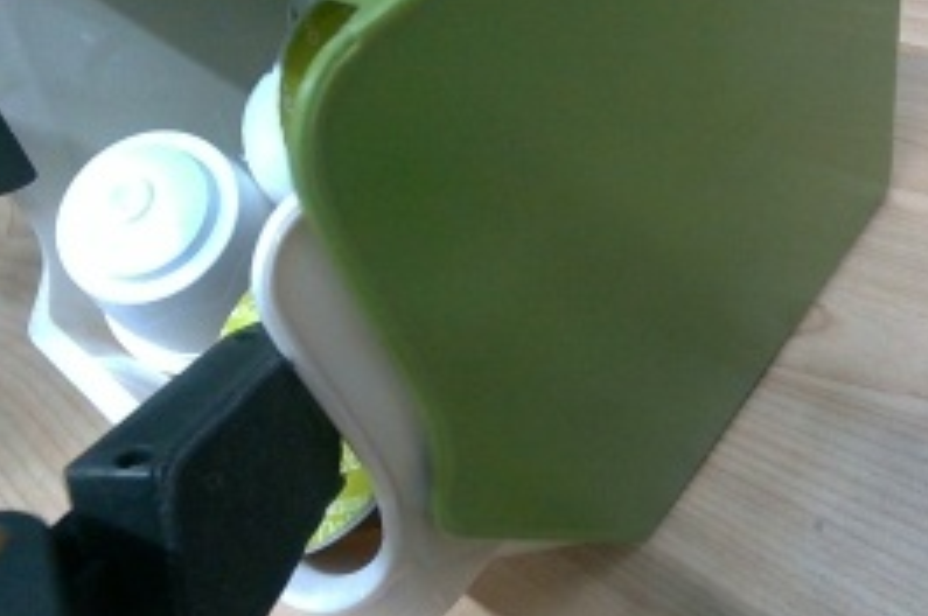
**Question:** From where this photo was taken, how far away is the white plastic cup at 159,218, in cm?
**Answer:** 13.6 centimeters

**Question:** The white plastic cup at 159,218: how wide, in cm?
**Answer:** 4.0 centimeters

